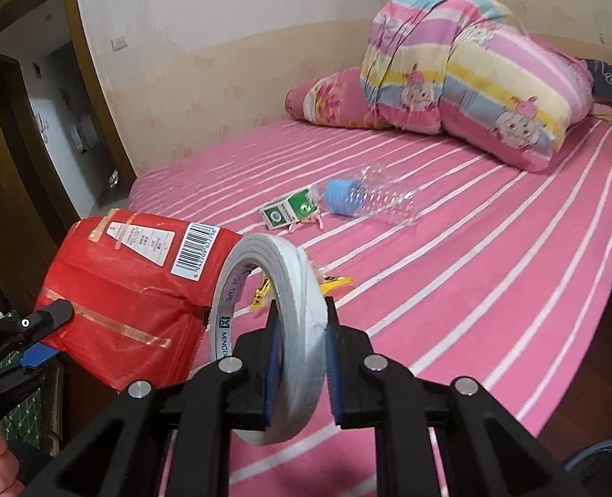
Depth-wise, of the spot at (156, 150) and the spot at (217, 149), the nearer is the spot at (217, 149).
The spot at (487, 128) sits 52.7 centimetres from the camera.
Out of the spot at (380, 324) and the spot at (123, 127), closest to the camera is the spot at (380, 324).
